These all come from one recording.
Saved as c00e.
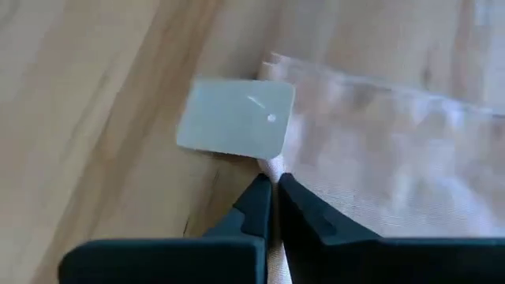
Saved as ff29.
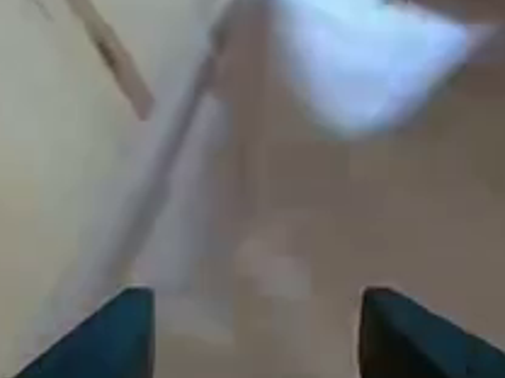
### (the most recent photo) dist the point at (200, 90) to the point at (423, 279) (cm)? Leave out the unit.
10.7

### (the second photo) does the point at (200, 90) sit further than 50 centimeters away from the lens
no

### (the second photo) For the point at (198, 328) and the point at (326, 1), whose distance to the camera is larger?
point at (326, 1)

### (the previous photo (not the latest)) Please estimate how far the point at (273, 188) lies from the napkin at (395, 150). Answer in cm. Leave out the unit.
7.1

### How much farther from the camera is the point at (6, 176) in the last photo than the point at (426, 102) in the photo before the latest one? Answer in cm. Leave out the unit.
13.6

